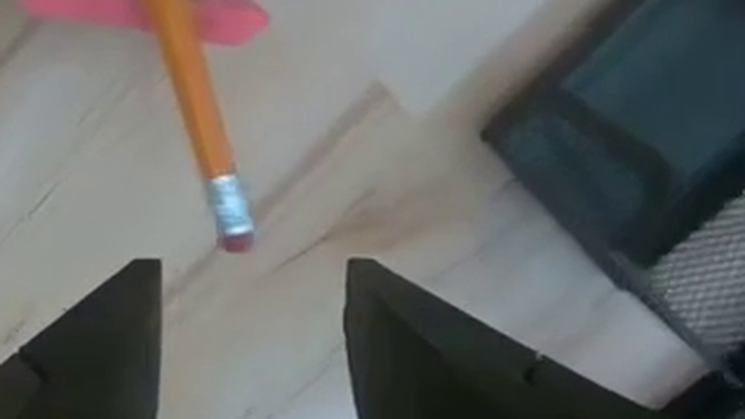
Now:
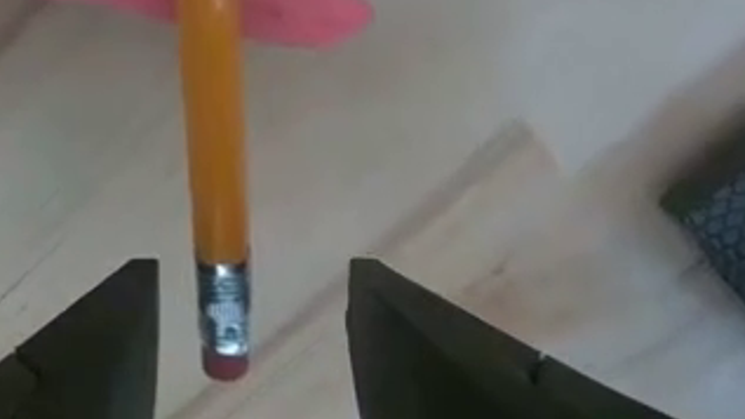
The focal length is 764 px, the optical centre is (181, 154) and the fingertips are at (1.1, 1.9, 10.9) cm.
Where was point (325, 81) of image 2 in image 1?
[241, 62]
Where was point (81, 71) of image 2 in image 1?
[71, 62]
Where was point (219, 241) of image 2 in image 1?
[212, 161]
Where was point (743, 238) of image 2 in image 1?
[543, 163]
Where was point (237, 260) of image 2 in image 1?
[229, 172]
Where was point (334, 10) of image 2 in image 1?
[248, 18]
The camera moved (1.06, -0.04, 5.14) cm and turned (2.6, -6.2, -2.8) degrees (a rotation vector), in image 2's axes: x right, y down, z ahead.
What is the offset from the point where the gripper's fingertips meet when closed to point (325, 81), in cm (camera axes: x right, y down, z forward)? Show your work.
Match in image 1: (241, 62)
Lens distortion: small
With the camera's turn undone = (241, 62) rotated by (-2.6, 6.2, 2.8) degrees = (328, 101)
Shift in y = 101 − 81 = 20 px
Pixels from centre = 101 − 154 = -53 px
Depth = (focal length × move down − pixels from centre × move ahead) / shift = (764 × (-0.04) − (-53) × 5.14) / 20 = (-30.56 − (-272.42)) / 20 = 241.86 / 20 = 12.1 cm
Right of the camera = (x − centre x) × depth / focal length = (325 − 181) × 12.1 / 764 = 2.3 cm
Down from the camera = (y − centre y) × depth / focal length = (81 − 154) × 12.1 / 764 = -1.2 cm
From the fingertips = (right, down, depth) − fingertips = (2.3, -1.2, 12.1) − (1.1, 1.9, 10.9) = (1.2, -3.1, 1.2) cm
Between the fingers? no
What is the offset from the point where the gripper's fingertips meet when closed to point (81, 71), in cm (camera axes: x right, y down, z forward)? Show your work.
Match in image 1: (71, 62)
Lens distortion: small
With the camera's turn undone = (71, 62) rotated by (-2.6, 6.2, 2.8) degrees = (158, 95)
Shift in x = 158 − 81 = 77 px
Pixels from centre = 158 − 181 = -23 px
Depth = (focal length × move right − pixels from centre × move ahead) / shift = (764 × 1.06 − (-23) × 5.14) / 77 = (809.84 − (-118.22)) / 77 = 928.06 / 77 = 12.1 cm
Right of the camera = (x − centre x) × depth / focal length = (81 − 181) × 12.1 / 764 = -1.6 cm
Down from the camera = (y − centre y) × depth / focal length = (71 − 154) × 12.1 / 764 = -1.3 cm
From the fingertips = (right, down, depth) − fingertips = (-1.6, -1.3, 12.1) − (1.1, 1.9, 10.9) = (-2.7, -3.2, 1.2) cm
Between the fingers? no
